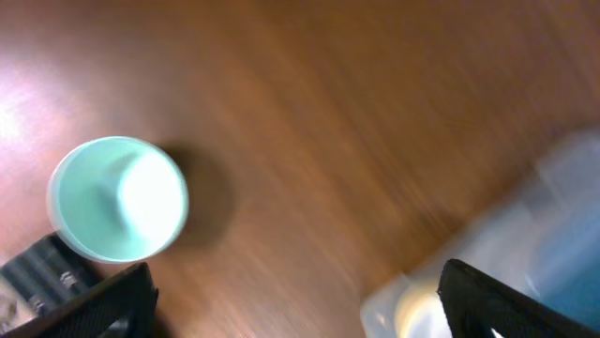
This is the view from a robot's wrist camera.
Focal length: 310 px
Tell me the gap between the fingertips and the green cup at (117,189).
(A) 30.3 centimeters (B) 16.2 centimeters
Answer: A
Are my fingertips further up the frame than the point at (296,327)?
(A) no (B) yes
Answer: B
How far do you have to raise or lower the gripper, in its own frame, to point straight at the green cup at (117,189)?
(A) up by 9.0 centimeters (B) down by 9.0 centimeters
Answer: B
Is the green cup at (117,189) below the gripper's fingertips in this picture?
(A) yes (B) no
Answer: B
